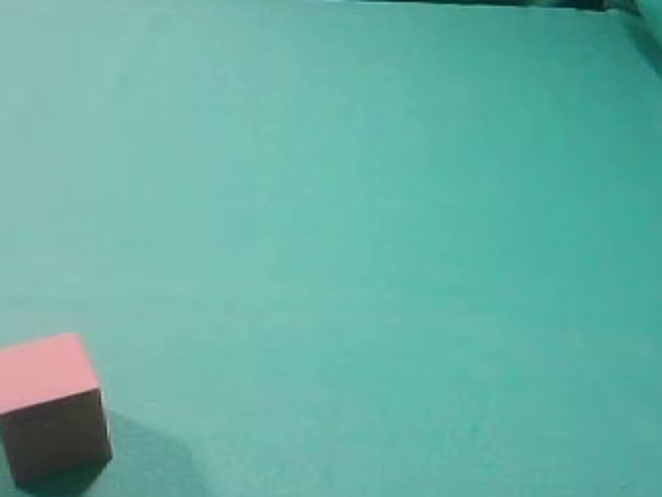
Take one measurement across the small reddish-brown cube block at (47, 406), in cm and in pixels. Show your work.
Real span ≈ 4.0 cm
Endpoints: (29, 344), (66, 467)
Span in the image = √((66 − 29)² + (467 − 344)²) = 128 px
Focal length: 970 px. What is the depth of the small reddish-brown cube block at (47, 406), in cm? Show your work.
Distance = focal length × real span / span in the image = 970 × 4.0 / 128 = 30.3 cm
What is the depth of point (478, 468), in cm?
31.8
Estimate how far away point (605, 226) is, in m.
0.441
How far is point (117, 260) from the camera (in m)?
0.399
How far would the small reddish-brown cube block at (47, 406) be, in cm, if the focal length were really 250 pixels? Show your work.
Distance = focal length × real span / span in the image = 250 × 4.0 / 128 = 7.8 cm
